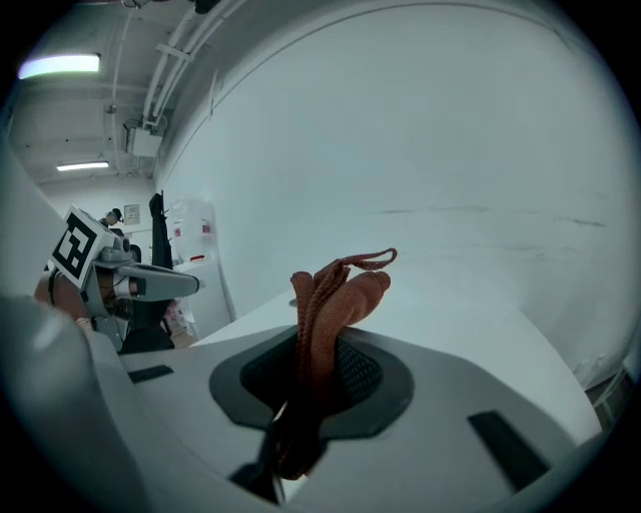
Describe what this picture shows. A wide-angle view shows a reddish-brown fabric-like item with a cord upright over a dark holder on a white surface, with a pale wall behind and a device bearing a black-and-white marker at the left.
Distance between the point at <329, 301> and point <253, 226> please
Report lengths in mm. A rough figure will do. 777 millimeters.
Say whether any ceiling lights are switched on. Yes, there are lights glowing on the ceiling.
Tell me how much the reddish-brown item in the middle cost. Can't tell from the photo.
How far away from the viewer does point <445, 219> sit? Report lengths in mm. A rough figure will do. 367 millimeters.
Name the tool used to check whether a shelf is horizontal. A spirit level.
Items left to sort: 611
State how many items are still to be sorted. There are 611 items left to sort.
